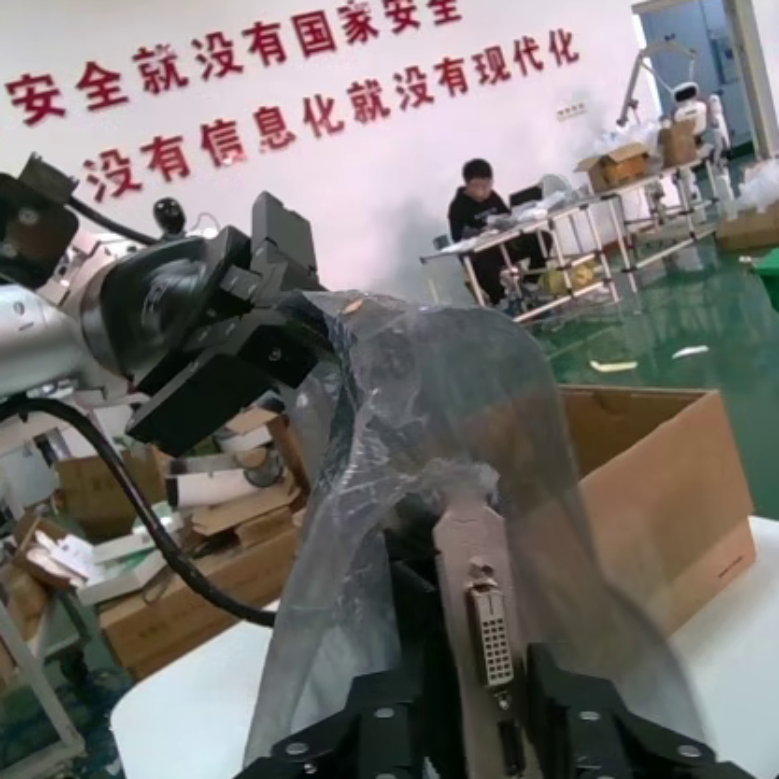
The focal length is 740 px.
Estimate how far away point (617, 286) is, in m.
5.035
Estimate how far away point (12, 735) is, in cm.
209.2
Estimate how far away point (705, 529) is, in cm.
59.5
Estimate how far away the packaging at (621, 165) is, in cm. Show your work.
Real size ≈ 39.3 cm
Endpoints: (588, 178), (646, 157)
Size in pixels = √((646 − 588)² + (178 − 157)²) = 62 px
Distance from the camera = focal length × real size ÷ size in pixels = 740 × 39.3 ÷ 62 = 469.1 cm
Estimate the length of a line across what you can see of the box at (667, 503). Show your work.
Real size ≈ 19.8 cm
Endpoints: (638, 389), (696, 612)
Size in pixels = √((696 − 638)² + (612 − 389)²) = 230 px
